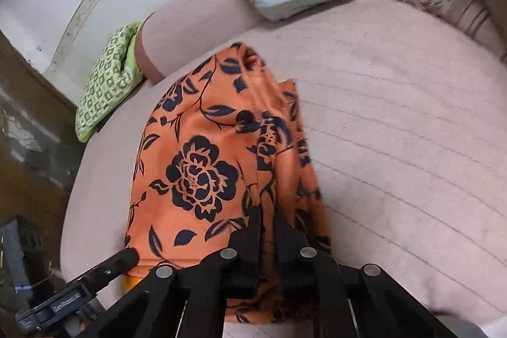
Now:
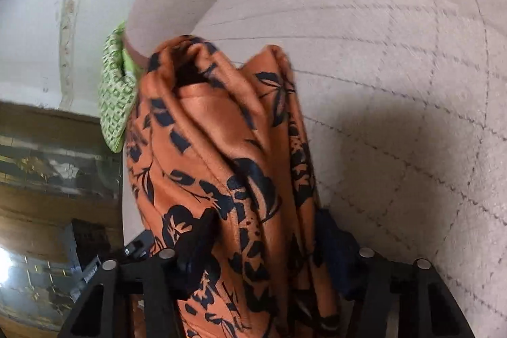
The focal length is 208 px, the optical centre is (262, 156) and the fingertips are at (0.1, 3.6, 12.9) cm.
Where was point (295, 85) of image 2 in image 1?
[299, 108]
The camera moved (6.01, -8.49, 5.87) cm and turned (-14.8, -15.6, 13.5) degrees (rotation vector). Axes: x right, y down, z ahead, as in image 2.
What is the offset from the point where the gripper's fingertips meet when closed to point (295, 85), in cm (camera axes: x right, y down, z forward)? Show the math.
In image 1: (299, 108)
Lens distortion: small
Corrected for the turn = (299, 108) rotated by (14.8, 15.6, -13.5) degrees = (347, 22)
Disparity in y = 22 - 85 = -63 px
Pixels from centre = 22 - 156 = -134 px
Depth = (focal length * move down - pixels from centre * move ahead) / disparity = (208 * (-8.49) - (-134) * 5.87) / (-63) = (-1765.92 - (-786.58)) / (-63) = -979.34 / (-63) = 15.5 cm
Right of the camera: about 2.6 cm
Down from the camera: about -5.6 cm
Offset = (right, down, depth) - fingertips = (2.6, -5.6, 15.5) - (0.1, 3.6, 12.9) = (2.5, -9.2, 2.6) cm
Would the fingertips close on that exact spot? no
